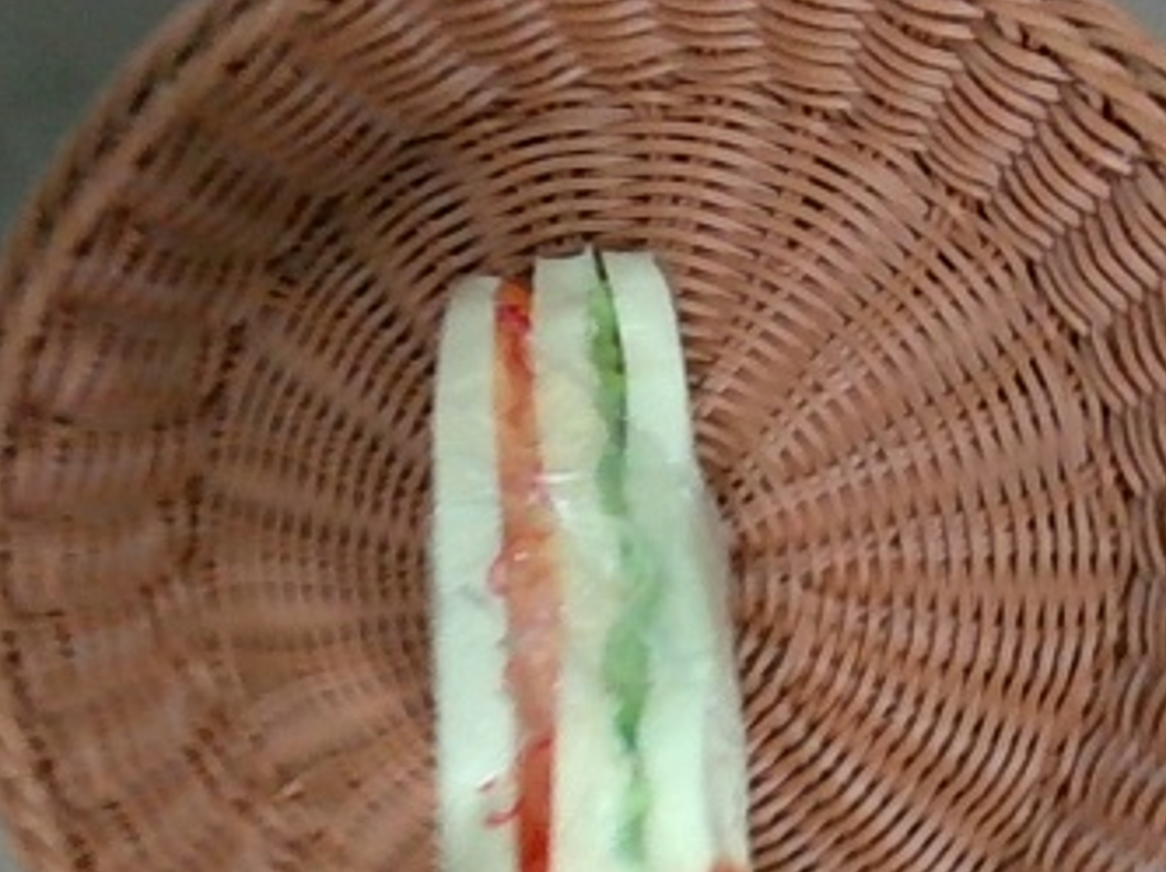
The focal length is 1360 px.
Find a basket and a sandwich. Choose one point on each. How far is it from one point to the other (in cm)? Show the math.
Basket: at (1062, 306), depth ≈ 29.1 cm
Sandwich: at (583, 639), depth ≈ 24.6 cm
Gap across the image ≈ 12.2 cm
Depth gap = 29.1 - 24.6 = 4.5 cm
Distance = √(gap across the image² + depth gap²) = √(12.2² + 4.5²) = 13.0 cm
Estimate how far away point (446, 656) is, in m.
0.247
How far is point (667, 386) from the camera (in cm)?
26.6
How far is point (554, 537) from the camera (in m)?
0.250
